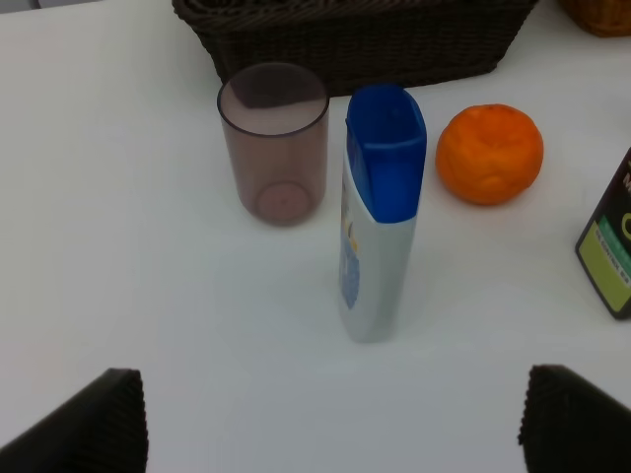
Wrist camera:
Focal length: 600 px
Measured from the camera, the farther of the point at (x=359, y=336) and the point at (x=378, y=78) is the point at (x=378, y=78).
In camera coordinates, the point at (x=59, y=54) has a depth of fifty-five centimetres.
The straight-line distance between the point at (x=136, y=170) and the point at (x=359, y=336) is twenty-two centimetres.
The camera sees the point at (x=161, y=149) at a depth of forty-eight centimetres.
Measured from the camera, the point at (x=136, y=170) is forty-seven centimetres away.
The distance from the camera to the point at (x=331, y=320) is thirty-nine centimetres.
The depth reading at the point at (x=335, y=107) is fifty-two centimetres.
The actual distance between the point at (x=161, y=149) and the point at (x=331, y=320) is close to twenty centimetres.
